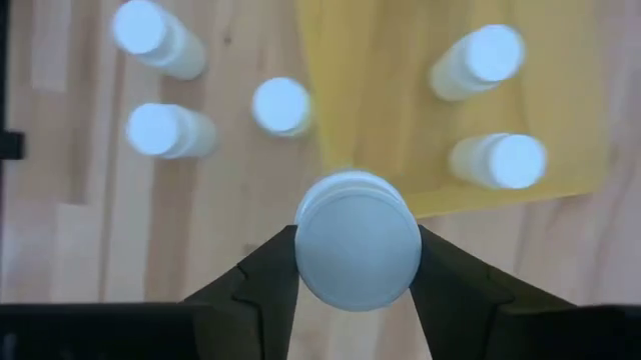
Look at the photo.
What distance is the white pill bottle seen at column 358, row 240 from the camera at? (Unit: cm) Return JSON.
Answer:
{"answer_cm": 8.9}
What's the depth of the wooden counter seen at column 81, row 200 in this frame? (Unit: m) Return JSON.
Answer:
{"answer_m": 0.296}
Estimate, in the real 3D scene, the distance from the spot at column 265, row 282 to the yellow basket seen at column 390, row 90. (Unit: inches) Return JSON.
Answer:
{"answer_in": 9.6}
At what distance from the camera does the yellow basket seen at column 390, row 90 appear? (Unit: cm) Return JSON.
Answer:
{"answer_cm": 27.9}
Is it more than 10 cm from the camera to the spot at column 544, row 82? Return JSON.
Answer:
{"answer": true}
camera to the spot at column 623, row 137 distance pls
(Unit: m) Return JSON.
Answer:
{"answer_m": 0.273}
